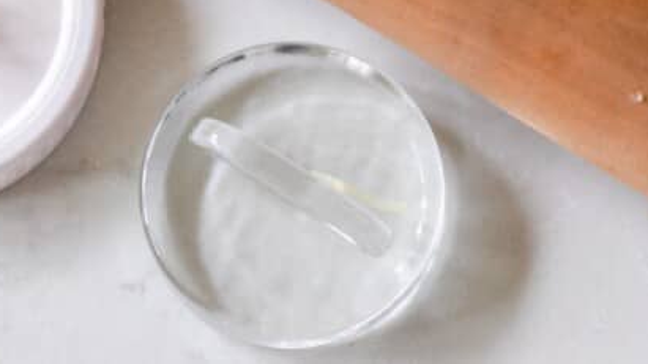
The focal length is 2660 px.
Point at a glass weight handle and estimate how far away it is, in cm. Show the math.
Pixel: (294, 185)
Edge pixels: (197, 123), (391, 246)
Size in the image = √((391 − 197)² + (246 − 123)²) = 230 px
True size ≈ 5.2 cm
Depth = focal length × true size ÷ size in the image = 2660 × 5.2 ÷ 230 = 60.1 cm
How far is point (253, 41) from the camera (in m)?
0.62
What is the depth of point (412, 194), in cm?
60.5
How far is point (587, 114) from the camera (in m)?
0.57
